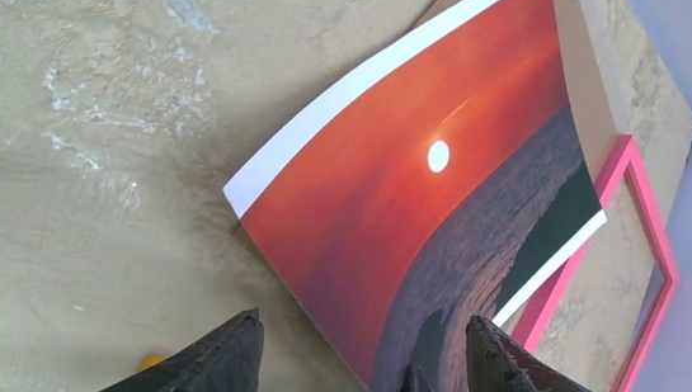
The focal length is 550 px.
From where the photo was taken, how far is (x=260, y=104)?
13.23 inches

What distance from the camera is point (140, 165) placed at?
0.30 meters

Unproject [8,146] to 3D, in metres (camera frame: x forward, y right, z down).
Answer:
(0.260, -0.151, -0.022)

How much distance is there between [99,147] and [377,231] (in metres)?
0.18

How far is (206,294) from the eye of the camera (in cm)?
33.0

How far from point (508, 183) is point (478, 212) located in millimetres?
45

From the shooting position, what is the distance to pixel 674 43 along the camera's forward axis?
0.66 metres

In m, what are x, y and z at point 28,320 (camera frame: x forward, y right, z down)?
(0.273, -0.153, 0.061)

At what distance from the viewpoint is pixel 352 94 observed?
371 millimetres

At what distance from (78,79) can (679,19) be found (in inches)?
24.91

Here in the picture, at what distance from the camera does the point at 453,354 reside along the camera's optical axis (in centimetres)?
43.8

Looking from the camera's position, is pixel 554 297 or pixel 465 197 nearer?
pixel 465 197

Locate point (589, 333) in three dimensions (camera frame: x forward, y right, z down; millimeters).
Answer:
(671, 317, 177)

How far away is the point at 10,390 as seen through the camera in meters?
0.27

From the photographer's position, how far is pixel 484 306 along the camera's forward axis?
0.46 m

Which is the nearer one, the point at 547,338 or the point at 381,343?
the point at 381,343

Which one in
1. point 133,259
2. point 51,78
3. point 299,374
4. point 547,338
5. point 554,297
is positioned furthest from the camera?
point 547,338

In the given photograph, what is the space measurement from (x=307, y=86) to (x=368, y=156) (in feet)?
0.21

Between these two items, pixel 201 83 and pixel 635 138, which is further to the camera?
pixel 635 138

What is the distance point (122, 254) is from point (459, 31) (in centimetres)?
28.9

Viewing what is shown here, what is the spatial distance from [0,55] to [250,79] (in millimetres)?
121

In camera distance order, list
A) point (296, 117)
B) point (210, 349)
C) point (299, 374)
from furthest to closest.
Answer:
1. point (299, 374)
2. point (296, 117)
3. point (210, 349)

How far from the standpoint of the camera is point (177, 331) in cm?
32.1
